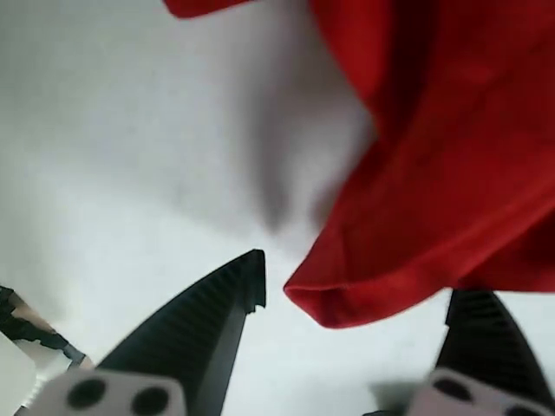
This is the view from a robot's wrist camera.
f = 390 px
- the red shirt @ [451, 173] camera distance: 3.7 inches
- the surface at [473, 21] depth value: 3.1 inches
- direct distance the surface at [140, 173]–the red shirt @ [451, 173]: 3.7 inches
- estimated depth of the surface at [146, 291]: 6.4 inches
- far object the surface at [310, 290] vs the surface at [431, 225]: the surface at [310, 290]
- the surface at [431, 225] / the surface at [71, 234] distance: 5.3 inches
